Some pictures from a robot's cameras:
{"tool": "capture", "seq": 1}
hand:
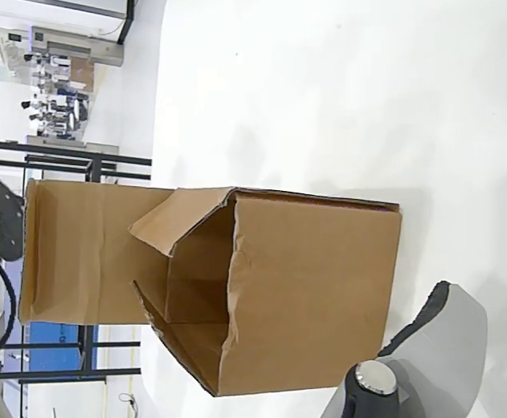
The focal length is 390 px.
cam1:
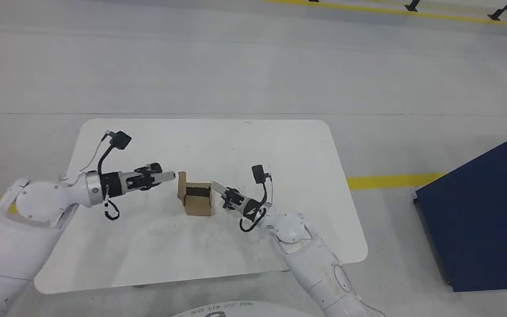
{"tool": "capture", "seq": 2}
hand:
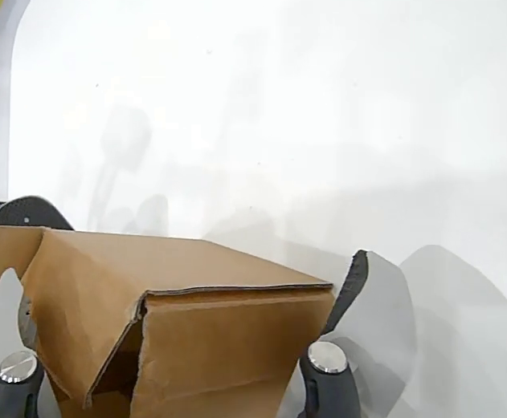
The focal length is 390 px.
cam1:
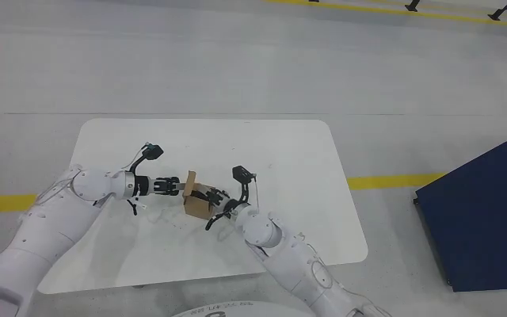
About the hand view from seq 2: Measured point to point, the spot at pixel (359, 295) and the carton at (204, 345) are 4.1 centimetres apart.
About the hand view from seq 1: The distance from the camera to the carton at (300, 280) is 15.9 centimetres.
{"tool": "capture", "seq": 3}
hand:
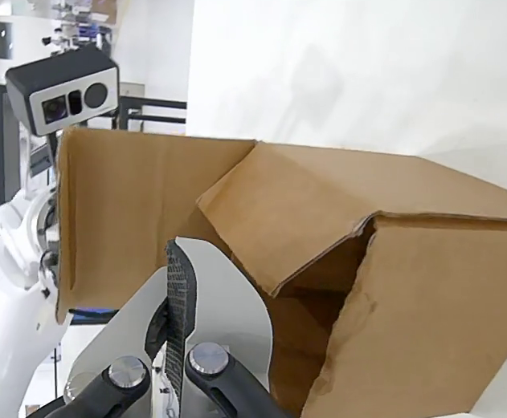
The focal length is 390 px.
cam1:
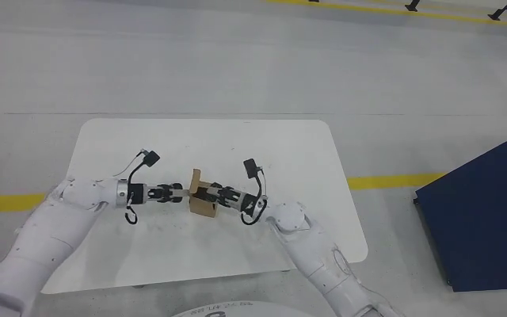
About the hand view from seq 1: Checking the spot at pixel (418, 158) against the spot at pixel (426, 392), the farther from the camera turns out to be the spot at pixel (418, 158).
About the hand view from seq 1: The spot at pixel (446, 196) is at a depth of 16.8 centimetres.
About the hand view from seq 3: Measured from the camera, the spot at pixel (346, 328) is 11.5 centimetres away.
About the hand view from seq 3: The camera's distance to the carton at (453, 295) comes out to 12.5 centimetres.
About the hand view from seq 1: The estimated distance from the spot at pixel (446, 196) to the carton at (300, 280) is 6.7 centimetres.
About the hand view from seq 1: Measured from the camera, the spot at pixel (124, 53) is 402.6 centimetres away.
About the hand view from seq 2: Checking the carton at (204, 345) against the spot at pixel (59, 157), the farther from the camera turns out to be the spot at pixel (59, 157).
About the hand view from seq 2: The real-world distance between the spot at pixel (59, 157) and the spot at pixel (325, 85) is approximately 28.7 centimetres.
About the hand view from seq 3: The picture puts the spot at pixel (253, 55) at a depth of 36.8 centimetres.
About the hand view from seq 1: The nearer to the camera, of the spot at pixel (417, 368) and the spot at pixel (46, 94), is the spot at pixel (417, 368).
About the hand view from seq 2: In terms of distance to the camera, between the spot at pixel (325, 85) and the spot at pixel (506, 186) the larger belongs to the spot at pixel (325, 85).
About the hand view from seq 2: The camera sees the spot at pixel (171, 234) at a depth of 22.0 centimetres.
